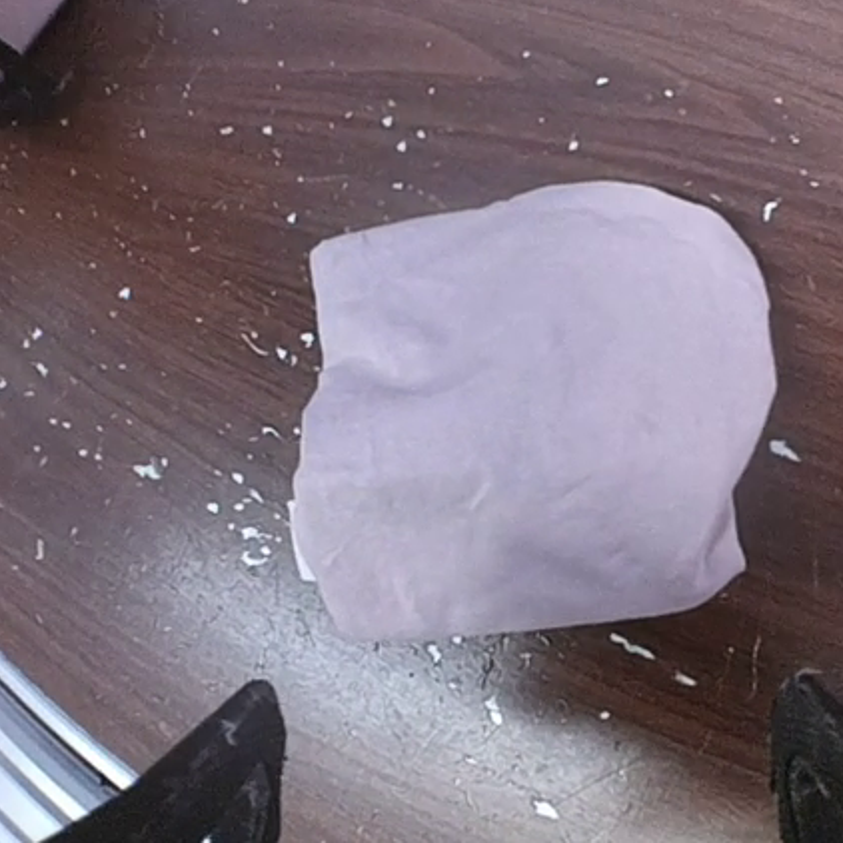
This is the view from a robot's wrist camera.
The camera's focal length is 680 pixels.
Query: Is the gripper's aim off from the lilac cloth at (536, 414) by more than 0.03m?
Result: no
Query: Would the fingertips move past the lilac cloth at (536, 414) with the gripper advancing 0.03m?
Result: no
